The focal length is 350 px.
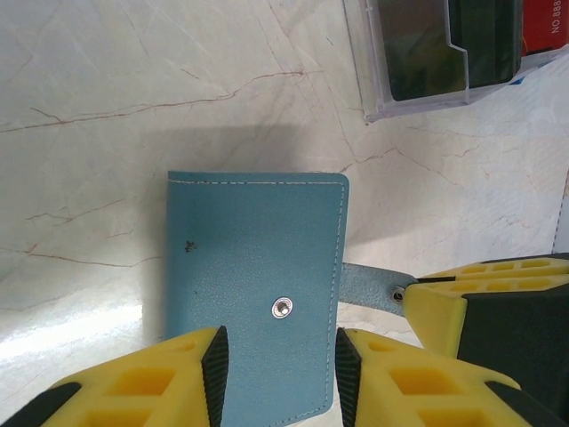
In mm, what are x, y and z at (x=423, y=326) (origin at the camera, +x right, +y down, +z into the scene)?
(61, 47, 147)

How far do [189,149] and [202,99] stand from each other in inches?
0.75

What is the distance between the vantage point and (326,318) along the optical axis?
146 mm

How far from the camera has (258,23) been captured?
135 millimetres

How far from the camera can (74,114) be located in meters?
0.103

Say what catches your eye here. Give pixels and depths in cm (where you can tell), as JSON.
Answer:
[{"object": "red credit card", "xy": [544, 27], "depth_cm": 16.8}, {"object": "metal snap", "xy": [283, 308], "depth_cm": 13.4}, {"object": "clear plastic box", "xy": [427, 53]}]

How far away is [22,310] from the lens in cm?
10.4

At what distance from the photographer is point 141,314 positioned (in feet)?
0.419

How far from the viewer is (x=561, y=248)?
0.514 meters

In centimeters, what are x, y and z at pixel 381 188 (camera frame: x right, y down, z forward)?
(6.0, -1.6, 20.6)

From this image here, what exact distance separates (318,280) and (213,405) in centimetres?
7.2

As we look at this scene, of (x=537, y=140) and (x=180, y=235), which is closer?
(x=180, y=235)

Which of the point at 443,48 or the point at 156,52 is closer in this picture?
the point at 156,52

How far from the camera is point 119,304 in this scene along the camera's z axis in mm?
122

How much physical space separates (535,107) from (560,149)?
12.1cm

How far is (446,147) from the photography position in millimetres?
245

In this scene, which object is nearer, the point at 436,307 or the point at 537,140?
the point at 436,307

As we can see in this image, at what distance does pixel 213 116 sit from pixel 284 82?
0.121ft
